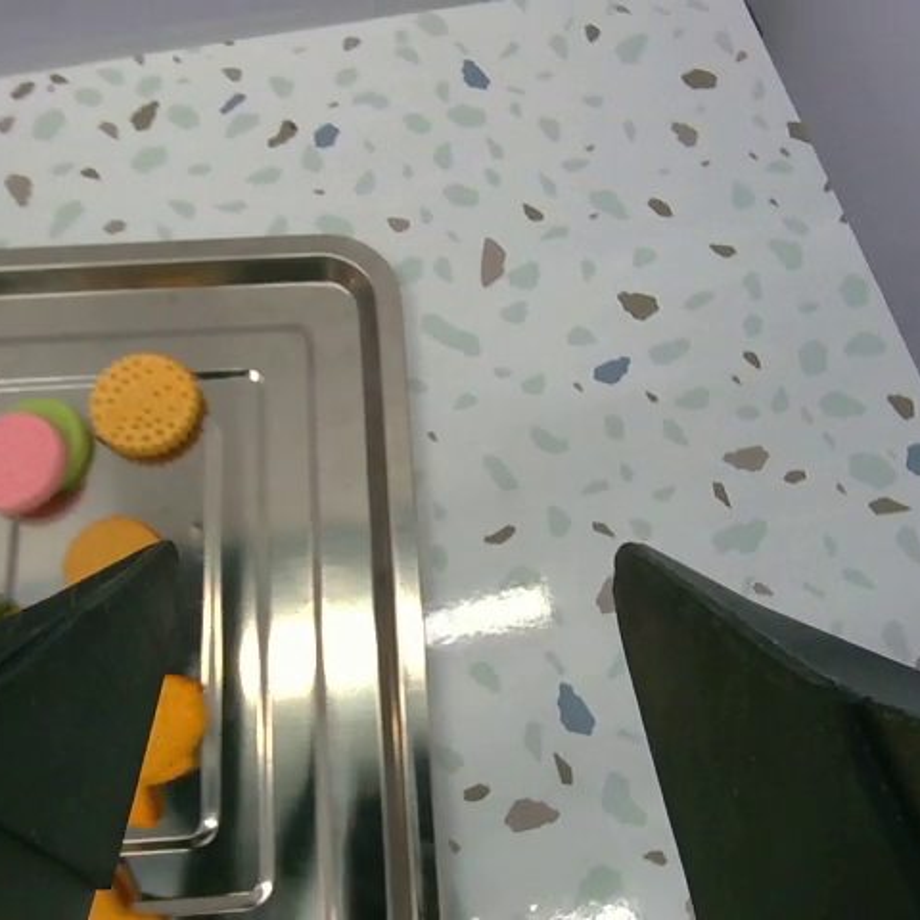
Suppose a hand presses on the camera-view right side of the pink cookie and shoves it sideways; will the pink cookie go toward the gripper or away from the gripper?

away from the gripper

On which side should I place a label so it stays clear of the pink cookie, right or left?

right

